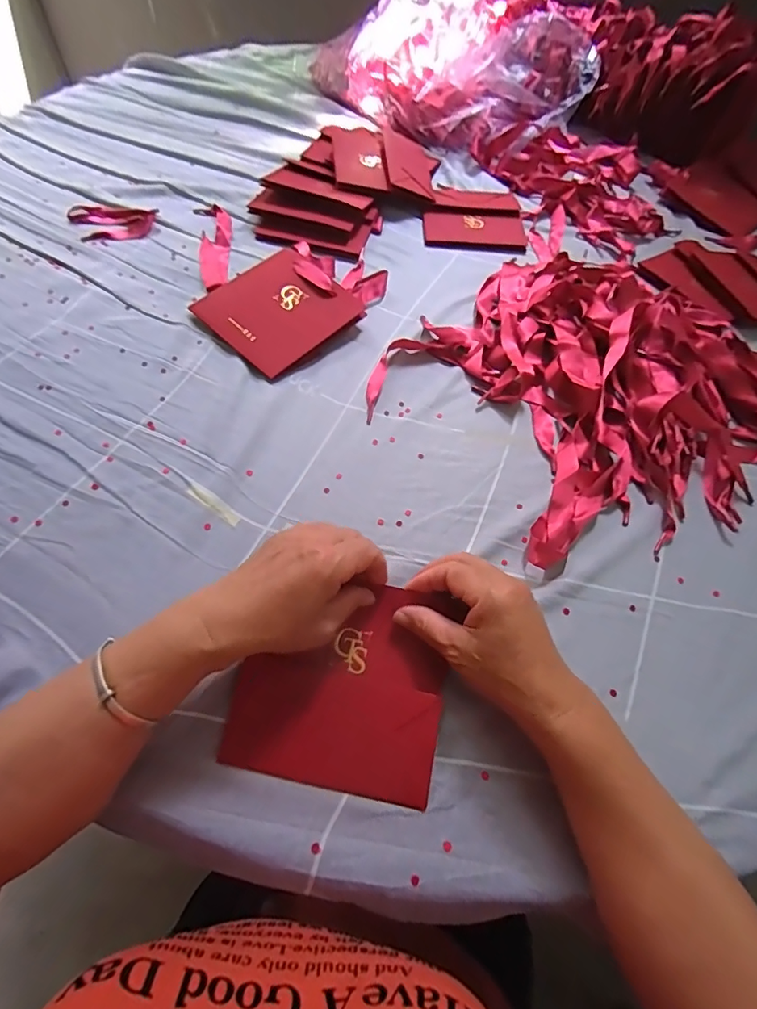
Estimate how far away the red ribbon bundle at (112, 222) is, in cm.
58.3
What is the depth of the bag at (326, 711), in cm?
32.9
